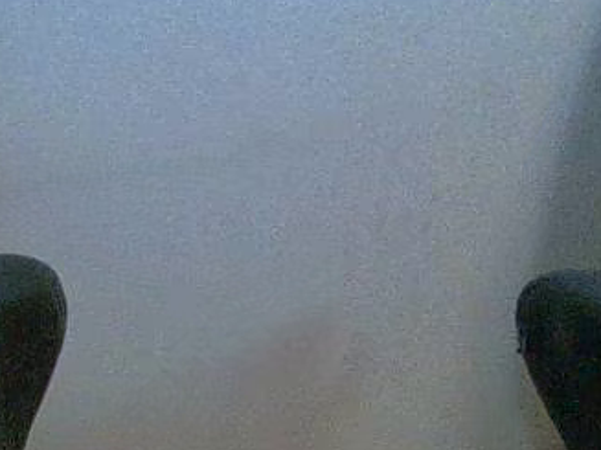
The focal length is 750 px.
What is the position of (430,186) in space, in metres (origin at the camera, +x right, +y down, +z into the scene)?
(0.092, -0.027, 0.545)

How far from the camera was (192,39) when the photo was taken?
412mm

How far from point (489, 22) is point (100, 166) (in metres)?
0.267

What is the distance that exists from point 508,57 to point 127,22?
264 mm

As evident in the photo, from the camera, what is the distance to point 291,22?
43.4 cm

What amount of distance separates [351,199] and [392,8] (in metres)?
0.129

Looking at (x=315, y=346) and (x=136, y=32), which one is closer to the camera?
(x=136, y=32)

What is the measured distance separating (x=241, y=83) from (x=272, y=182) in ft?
0.237

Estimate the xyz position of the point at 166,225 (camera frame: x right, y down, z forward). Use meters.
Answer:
(-0.084, 0.000, 0.461)

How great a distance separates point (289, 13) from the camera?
0.431 meters

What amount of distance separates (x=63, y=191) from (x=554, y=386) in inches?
14.33

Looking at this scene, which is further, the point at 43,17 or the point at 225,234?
the point at 225,234

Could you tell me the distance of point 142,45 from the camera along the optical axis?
1.312ft

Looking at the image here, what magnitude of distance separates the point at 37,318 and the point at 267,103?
37.5 centimetres

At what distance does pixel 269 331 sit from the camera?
0.542m

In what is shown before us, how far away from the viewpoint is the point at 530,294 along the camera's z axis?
4.13 inches

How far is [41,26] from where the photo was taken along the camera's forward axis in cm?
37.2

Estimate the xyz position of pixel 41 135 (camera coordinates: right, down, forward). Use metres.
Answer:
(-0.142, -0.049, 0.399)

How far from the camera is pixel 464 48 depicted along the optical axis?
499 millimetres

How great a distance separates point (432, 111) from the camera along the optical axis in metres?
0.512

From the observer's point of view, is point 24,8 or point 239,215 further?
point 239,215
